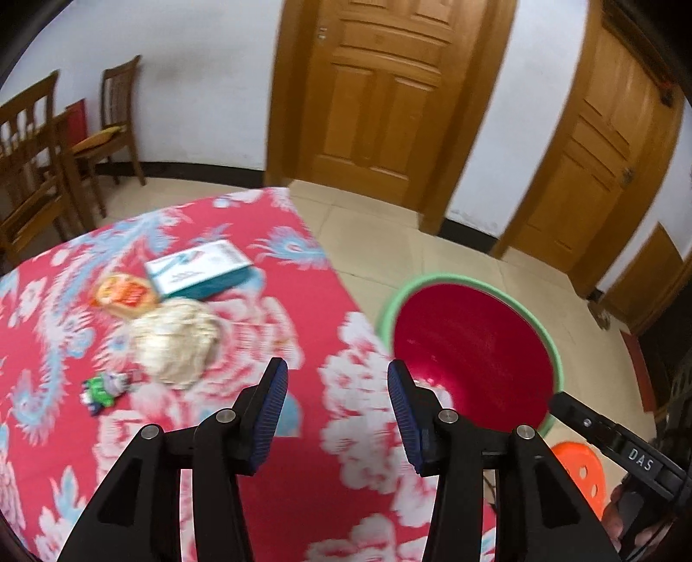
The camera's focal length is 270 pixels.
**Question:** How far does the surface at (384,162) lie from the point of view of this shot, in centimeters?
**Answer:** The depth is 135.8 centimeters.

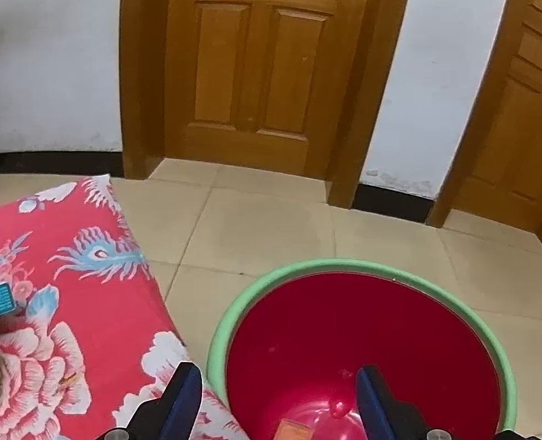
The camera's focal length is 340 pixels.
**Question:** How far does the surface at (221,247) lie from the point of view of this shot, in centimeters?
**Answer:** The depth is 113.8 centimeters.

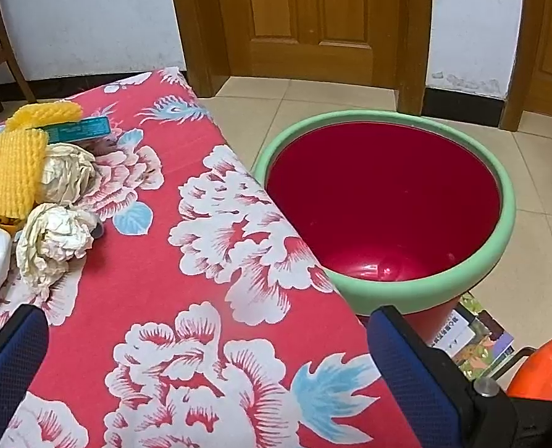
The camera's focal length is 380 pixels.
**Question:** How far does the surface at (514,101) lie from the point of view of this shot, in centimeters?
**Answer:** The depth is 124.7 centimeters.

